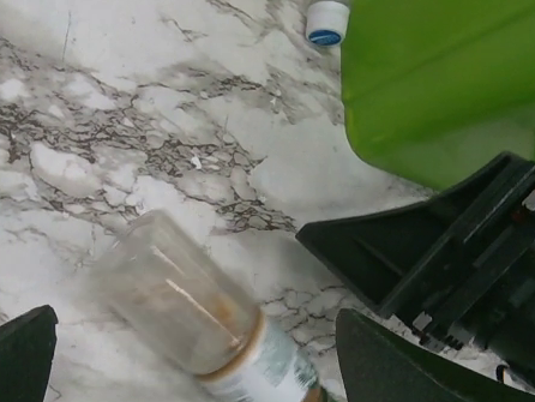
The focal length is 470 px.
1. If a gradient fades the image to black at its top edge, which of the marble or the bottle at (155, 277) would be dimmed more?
the marble
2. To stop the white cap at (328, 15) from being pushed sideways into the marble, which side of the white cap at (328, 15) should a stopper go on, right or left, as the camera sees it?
left
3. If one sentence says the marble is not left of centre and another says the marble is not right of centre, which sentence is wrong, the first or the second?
the first
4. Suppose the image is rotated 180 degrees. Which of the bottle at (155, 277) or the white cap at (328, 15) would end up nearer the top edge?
the bottle
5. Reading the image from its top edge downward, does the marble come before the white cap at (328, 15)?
no
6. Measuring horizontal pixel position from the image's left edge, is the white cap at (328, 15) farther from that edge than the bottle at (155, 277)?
yes
